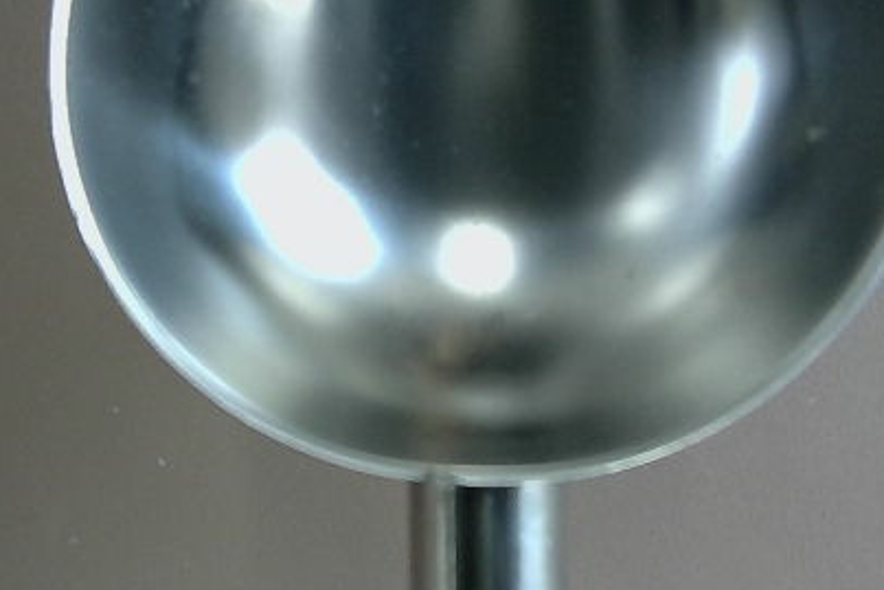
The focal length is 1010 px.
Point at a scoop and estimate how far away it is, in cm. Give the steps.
Position in the image: (496, 119)
Endpoints: (130, 313), (850, 313)
Span in the image = 850 - 130 = 720 px
True span ≈ 9.4 cm
Depth = focal length · true span / span in the image = 1010 · 9.4 / 720 = 13.2 cm
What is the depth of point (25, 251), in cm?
22.7
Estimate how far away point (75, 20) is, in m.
0.130
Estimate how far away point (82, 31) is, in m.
0.131
